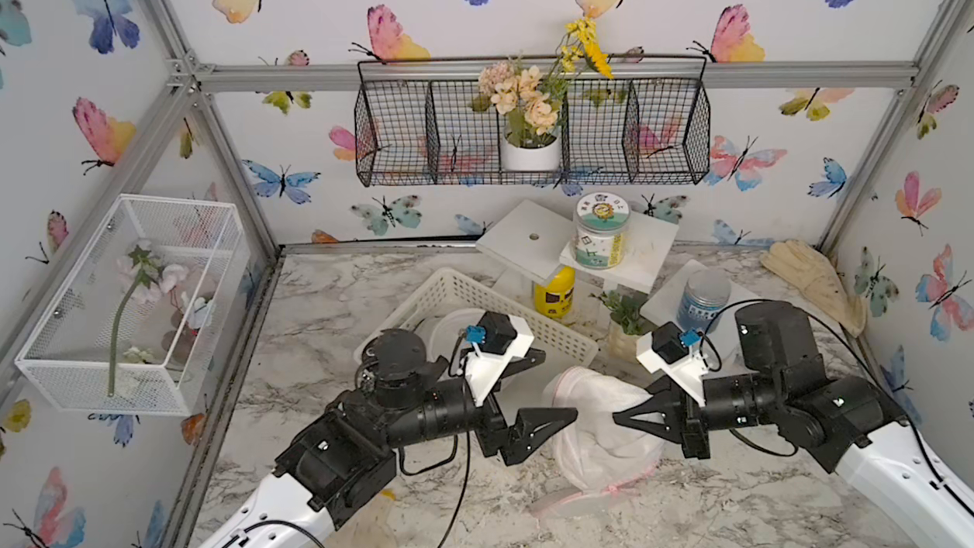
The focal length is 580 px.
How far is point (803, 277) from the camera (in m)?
1.18
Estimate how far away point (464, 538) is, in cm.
86.3
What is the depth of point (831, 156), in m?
1.11
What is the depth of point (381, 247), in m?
1.28
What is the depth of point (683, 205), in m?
1.21
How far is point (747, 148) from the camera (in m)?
1.10
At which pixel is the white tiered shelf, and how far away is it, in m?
(533, 241), 1.033 m
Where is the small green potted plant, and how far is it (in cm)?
(625, 308), 100.9 cm
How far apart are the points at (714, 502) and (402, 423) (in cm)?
56.5
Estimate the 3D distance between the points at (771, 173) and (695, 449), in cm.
72.2
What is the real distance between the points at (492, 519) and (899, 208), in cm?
88.7
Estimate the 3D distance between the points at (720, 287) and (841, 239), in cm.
53.9
